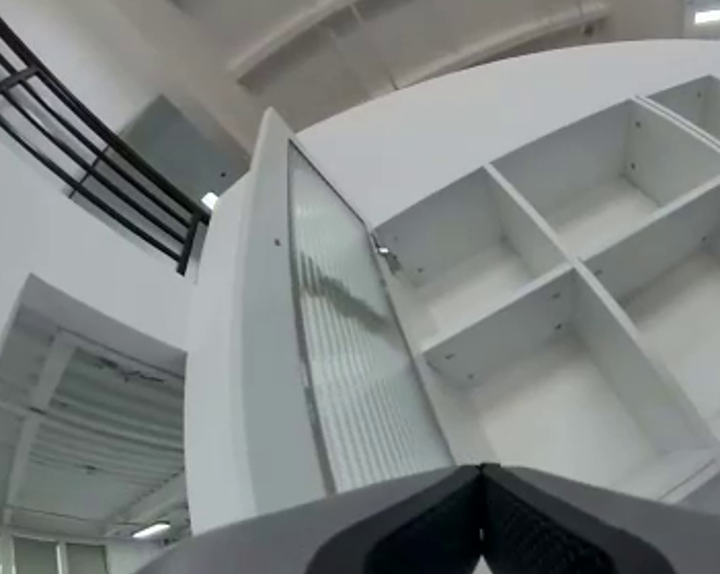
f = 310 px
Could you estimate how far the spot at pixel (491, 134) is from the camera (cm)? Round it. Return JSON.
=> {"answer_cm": 101}
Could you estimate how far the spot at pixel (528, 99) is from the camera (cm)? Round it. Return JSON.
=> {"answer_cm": 103}
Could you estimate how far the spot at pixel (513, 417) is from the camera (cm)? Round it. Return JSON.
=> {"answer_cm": 52}
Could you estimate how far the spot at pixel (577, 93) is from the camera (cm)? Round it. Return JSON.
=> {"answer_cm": 91}
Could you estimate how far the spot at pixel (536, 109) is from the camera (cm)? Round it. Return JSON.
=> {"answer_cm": 97}
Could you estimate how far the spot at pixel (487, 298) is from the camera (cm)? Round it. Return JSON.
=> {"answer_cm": 69}
